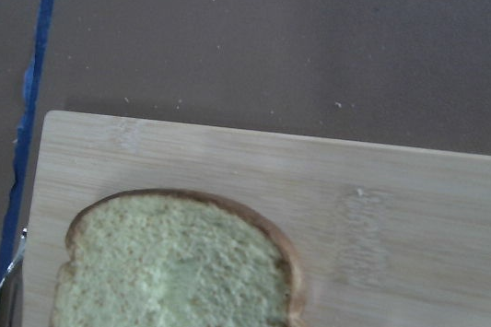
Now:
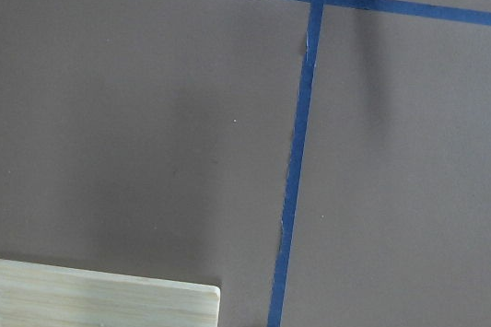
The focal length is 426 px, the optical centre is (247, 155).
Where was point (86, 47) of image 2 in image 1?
out of view
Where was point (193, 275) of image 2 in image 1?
out of view
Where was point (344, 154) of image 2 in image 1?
out of view
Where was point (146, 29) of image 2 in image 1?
out of view
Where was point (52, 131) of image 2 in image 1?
out of view
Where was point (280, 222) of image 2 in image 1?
out of view
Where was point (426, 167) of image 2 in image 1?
out of view
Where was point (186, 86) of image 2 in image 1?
out of view
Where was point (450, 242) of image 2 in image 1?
out of view
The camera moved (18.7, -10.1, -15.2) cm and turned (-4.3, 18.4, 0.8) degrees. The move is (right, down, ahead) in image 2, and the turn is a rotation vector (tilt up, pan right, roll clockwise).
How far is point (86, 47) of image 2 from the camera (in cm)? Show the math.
Match in image 1: out of view, so can't triangulate
Estimated depth ≈ 33.7 cm
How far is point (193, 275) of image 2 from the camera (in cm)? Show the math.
Match in image 1: out of view, so can't triangulate
Estimated depth ≈ 33.7 cm
